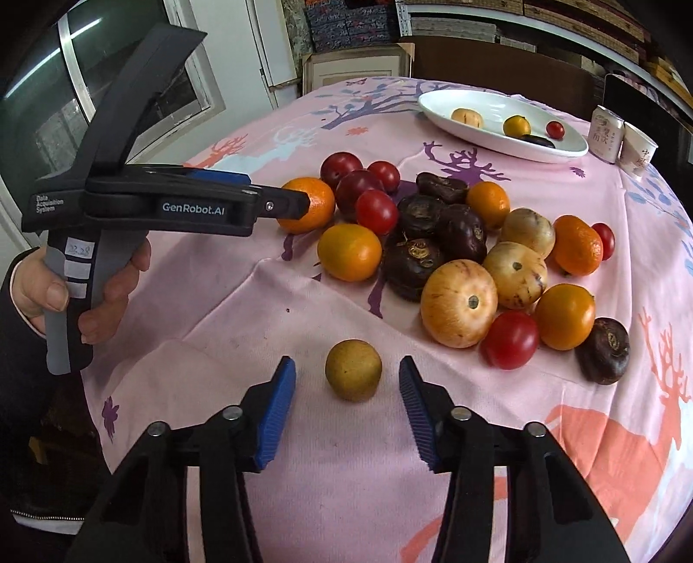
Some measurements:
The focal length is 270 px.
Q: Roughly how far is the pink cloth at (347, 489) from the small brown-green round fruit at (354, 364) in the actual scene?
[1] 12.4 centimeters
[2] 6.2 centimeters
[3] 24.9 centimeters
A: 2
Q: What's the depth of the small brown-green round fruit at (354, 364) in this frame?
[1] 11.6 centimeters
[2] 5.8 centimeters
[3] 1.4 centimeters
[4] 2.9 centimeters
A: 1
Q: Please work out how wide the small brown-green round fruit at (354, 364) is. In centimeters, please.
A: 2.6 centimeters
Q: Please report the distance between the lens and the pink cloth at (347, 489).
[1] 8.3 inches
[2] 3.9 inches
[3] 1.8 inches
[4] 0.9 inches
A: 2
